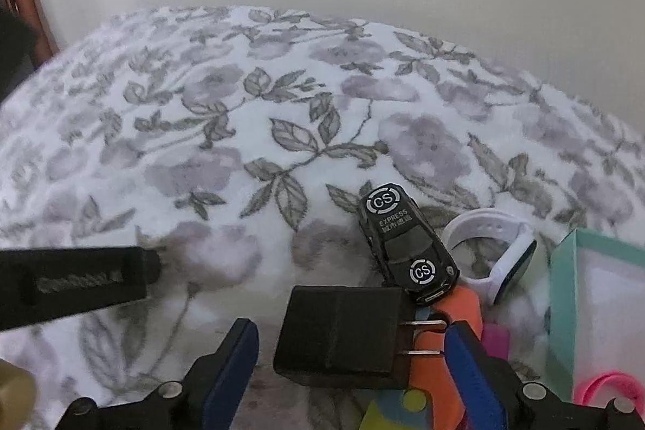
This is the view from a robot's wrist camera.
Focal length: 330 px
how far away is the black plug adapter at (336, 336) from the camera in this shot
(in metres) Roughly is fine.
0.12 m
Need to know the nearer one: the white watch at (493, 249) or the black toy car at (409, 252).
the black toy car
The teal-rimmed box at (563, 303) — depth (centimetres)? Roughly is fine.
15 cm
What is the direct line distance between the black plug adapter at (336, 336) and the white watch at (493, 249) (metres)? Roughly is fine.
0.11 m
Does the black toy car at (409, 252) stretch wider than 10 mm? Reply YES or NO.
YES
